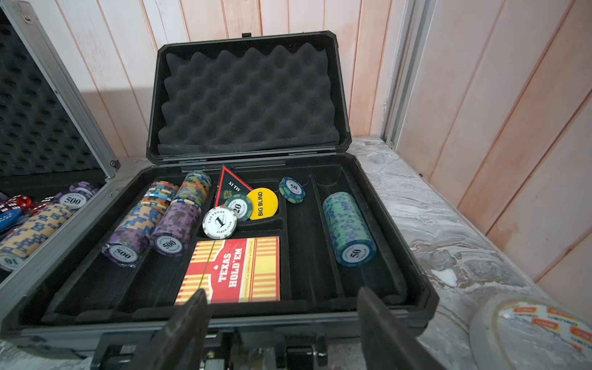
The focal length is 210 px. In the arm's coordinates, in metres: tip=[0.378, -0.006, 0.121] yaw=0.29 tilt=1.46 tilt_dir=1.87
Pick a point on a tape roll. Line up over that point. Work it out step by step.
Tape roll: at (529, 330)
Where the gripper would land: (294, 367)
Gap right in the image ≈ 0.191 m
Gap up in the image ≈ 0.032 m
Image right, in the arm's axes = (cos(yaw), sin(yaw)) = (cos(0.29), sin(0.29)) = (0.958, 0.286)
Image up, in the arm's axes = (-sin(yaw), cos(yaw)) = (-0.286, 0.958)
Move = gap right × image right + gap up × image up = 0.191 × (0.958, 0.286) + 0.032 × (-0.286, 0.958) = (0.174, 0.085) m
Goal = tip + move = (0.378, -0.006) + (0.174, 0.085) = (0.552, 0.079) m
Length of the move = √(0.174² + 0.085²) = 0.194 m
Already lined up (within 0.02 m)? 0.194 ≥ 0.02, so no
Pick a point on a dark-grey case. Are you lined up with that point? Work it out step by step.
Dark-grey case: at (247, 96)
Where the gripper would land: (294, 367)
Gap right in the image ≈ -0.072 m
Gap up in the image ≈ 0.341 m
Image right, in the arm's axes = (cos(yaw), sin(yaw)) = (cos(0.29), sin(0.29)) = (0.958, 0.286)
Image up, in the arm's axes = (-sin(yaw), cos(yaw)) = (-0.286, 0.958)
Move = gap right × image right + gap up × image up = -0.072 × (0.958, 0.286) + 0.341 × (-0.286, 0.958) = (-0.167, 0.306) m
Goal = tip + move = (0.378, -0.006) + (-0.167, 0.306) = (0.211, 0.300) m
Length of the move = √((-0.167)² + 0.306²) = 0.349 m
Lined up (within 0.02 m)? 0.349 ≥ 0.02, so no
